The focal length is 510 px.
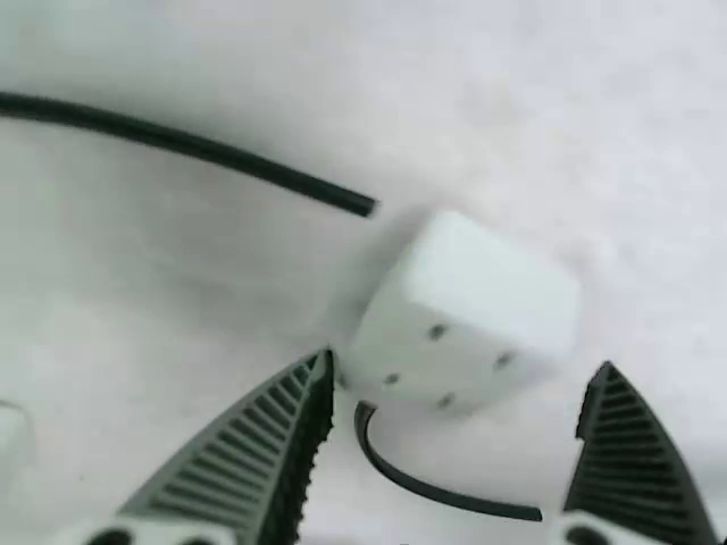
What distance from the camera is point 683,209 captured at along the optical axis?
0.107 metres

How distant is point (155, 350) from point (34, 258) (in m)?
0.039

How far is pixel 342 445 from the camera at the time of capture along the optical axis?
175 millimetres

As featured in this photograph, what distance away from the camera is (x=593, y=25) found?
85mm

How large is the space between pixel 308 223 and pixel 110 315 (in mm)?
64

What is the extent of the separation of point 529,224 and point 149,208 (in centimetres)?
8.3

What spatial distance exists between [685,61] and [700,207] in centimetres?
3.3

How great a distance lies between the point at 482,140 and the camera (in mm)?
98

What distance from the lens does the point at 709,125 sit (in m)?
0.095

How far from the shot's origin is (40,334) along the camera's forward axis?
5.47 inches

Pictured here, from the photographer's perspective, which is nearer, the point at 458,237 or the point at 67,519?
the point at 458,237

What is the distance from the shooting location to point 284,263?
12.2 centimetres

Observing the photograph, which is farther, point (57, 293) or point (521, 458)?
point (521, 458)

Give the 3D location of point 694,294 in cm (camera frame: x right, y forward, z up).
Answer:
(8.0, 12.4, -0.5)

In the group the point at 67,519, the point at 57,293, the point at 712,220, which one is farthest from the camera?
the point at 67,519

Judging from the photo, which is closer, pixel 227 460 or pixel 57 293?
pixel 227 460

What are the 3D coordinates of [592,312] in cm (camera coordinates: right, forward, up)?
(5.7, 12.9, -1.0)

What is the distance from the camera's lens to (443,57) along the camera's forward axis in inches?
3.51

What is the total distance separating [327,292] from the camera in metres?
0.127

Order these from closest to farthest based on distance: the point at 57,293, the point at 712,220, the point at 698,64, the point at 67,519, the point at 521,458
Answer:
the point at 698,64
the point at 712,220
the point at 57,293
the point at 521,458
the point at 67,519

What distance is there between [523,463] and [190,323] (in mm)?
121

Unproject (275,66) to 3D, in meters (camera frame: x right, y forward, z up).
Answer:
(-0.015, 0.090, 0.036)

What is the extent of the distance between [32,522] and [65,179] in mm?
188
